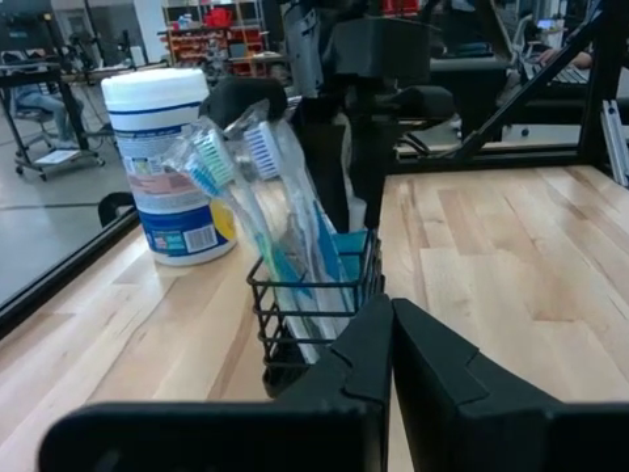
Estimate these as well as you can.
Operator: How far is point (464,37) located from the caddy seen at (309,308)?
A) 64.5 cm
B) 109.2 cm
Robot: B
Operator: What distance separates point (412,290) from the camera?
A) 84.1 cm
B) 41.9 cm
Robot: B
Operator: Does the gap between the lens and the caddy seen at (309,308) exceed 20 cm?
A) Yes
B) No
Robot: A
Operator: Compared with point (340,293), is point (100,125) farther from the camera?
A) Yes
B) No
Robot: A
